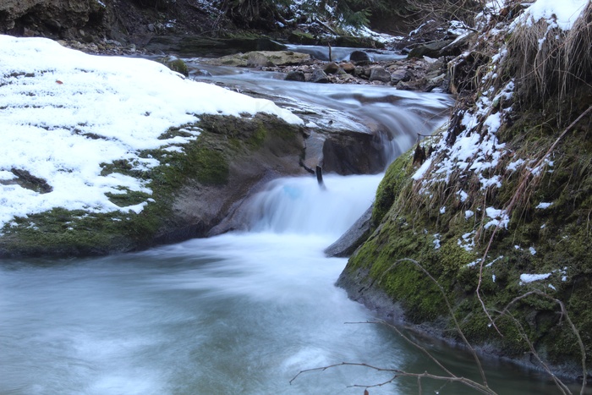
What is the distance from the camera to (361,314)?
3941 mm

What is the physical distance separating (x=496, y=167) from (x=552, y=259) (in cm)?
79

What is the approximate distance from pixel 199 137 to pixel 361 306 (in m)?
3.84

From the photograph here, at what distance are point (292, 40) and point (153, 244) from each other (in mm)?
19467

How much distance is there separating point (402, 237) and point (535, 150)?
1100 millimetres

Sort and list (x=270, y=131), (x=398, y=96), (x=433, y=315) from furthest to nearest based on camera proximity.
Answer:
(x=398, y=96) → (x=270, y=131) → (x=433, y=315)

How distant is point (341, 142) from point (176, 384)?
5990 mm

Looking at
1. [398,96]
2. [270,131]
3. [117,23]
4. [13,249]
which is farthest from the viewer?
[117,23]

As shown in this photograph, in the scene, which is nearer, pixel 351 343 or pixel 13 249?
pixel 351 343

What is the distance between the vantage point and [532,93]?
375 centimetres

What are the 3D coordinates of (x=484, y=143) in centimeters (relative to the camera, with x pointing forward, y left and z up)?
(388, -133, 38)

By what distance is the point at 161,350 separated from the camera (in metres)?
3.50

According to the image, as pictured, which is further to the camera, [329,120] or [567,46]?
[329,120]

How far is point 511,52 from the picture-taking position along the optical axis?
3.88 m

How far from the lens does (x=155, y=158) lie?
662 cm

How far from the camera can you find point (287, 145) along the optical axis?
26.2 feet

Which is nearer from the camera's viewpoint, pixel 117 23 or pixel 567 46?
pixel 567 46

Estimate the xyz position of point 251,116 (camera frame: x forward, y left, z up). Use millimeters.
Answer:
(7758, 628, 1148)

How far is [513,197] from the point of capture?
11.1 ft

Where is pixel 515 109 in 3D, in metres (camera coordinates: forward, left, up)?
(3.84, -1.54, 0.62)

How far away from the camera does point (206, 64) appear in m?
16.9

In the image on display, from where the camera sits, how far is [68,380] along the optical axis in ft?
10.0

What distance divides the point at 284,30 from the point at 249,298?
22.6 metres
